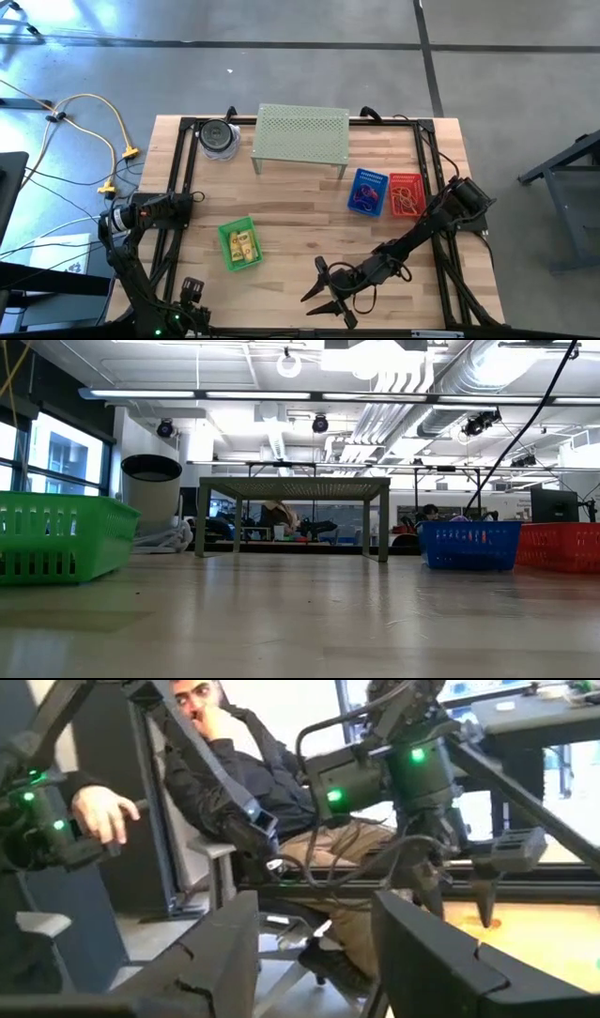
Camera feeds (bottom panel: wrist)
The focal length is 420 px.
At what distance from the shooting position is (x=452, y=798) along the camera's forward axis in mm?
409

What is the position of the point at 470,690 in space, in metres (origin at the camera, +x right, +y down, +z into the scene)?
(1.299, -1.208, 3.172)

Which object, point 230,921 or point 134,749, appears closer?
point 230,921

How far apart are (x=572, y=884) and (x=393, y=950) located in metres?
0.499

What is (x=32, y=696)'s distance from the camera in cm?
145.2

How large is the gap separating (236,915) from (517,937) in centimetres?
44.6

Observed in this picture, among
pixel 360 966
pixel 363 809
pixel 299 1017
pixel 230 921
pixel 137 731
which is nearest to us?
pixel 230 921

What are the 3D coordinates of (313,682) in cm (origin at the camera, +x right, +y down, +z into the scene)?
(9.9, -118.3, 290.2)

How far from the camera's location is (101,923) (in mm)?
1850

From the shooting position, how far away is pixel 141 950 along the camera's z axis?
6.990 feet

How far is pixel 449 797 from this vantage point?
40.5cm

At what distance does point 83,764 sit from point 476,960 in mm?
2484

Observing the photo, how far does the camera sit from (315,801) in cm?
43.0

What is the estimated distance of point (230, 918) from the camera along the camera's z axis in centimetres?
8.5

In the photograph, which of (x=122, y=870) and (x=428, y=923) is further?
(x=122, y=870)

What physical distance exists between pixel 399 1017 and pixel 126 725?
232.0cm

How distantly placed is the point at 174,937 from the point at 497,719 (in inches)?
72.23

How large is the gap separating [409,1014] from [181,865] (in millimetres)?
2573

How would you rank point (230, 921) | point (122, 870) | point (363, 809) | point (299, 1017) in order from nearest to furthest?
point (230, 921)
point (363, 809)
point (299, 1017)
point (122, 870)

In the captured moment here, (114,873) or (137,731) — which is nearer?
(137,731)

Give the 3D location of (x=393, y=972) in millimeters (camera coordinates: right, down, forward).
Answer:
(20, 27, 92)

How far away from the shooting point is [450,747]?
477 mm

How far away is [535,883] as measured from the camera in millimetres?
517
